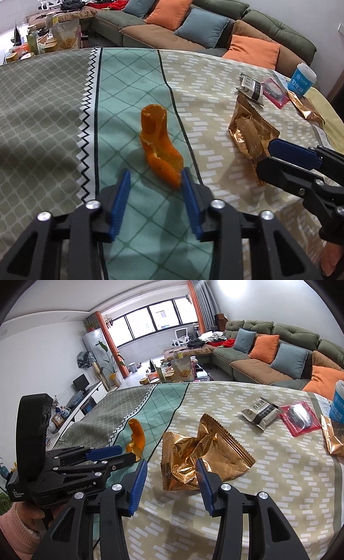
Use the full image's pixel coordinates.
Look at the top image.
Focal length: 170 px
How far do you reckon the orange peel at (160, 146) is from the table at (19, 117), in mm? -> Straight line: 137 millimetres.
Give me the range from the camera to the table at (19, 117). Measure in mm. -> Roughly 108 millimetres from the viewpoint.
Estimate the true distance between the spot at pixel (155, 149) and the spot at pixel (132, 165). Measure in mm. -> They're about 23 millimetres apart.
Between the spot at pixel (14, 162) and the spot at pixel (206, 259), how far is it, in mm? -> It comes to 164 millimetres.
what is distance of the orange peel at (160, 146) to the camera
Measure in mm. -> 135 millimetres, roughly.
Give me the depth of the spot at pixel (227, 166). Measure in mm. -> 154 millimetres, roughly.
